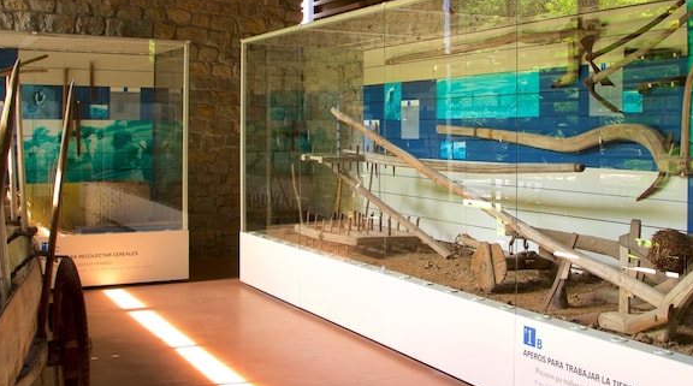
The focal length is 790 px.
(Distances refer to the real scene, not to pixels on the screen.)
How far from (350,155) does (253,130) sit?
1.96 metres

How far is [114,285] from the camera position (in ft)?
27.0

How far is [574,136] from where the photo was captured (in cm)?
404

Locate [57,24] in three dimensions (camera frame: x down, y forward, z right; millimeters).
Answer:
(-1919, 9362, -3261)

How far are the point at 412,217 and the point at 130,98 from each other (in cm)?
402

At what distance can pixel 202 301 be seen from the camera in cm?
738

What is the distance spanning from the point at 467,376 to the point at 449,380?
0.17 m

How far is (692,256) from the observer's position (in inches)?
138

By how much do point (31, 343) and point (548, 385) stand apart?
2.38 meters

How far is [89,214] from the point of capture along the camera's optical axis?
326 inches

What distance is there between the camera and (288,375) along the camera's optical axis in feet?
16.2

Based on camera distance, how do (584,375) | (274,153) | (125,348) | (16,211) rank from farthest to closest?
(274,153)
(125,348)
(16,211)
(584,375)

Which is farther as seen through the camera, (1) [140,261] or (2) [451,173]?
(1) [140,261]

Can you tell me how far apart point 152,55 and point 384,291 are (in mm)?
4217

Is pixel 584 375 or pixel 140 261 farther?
pixel 140 261

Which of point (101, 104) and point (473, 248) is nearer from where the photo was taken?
point (473, 248)

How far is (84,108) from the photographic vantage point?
825 cm

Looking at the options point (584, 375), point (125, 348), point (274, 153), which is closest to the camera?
point (584, 375)

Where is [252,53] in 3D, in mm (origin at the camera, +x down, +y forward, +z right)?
(-1382, 7954, -921)

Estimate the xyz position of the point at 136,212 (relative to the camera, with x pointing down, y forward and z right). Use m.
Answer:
(0.19, 8.42, -2.13)

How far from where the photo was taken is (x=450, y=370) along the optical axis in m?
4.79

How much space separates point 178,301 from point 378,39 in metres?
3.20

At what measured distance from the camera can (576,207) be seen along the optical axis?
13.3 feet
